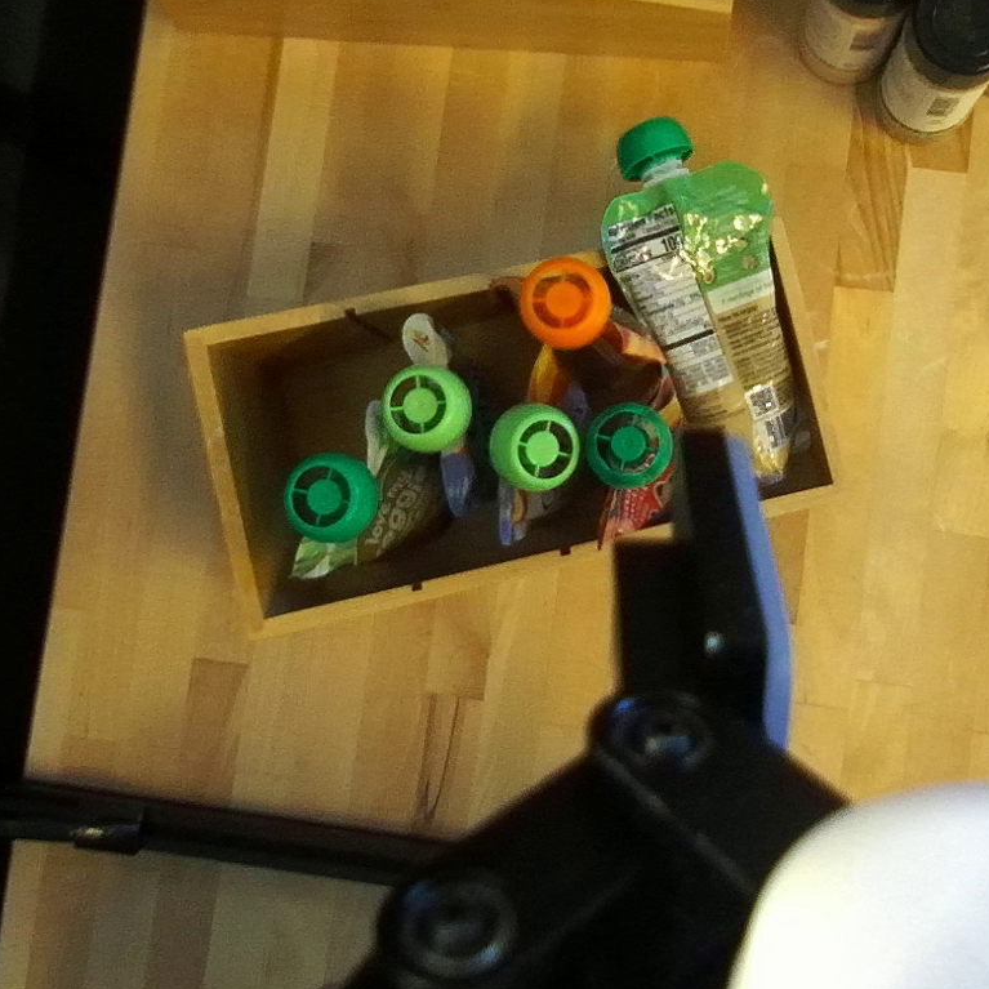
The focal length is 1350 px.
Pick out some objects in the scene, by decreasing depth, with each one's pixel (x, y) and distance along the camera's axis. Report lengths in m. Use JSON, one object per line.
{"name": "small wooden box", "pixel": [272, 392], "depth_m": 0.646}
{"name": "food pouch with cap", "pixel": [410, 507], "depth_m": 0.622}
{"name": "food pouch with cap", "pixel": [520, 506], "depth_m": 0.615}
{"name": "green food pouch", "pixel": [344, 511], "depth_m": 0.595}
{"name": "food pouch with cap", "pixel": [628, 448], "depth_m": 0.594}
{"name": "food pouch with cap", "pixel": [423, 413], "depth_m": 0.588}
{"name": "green food pouch", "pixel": [690, 249], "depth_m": 0.574}

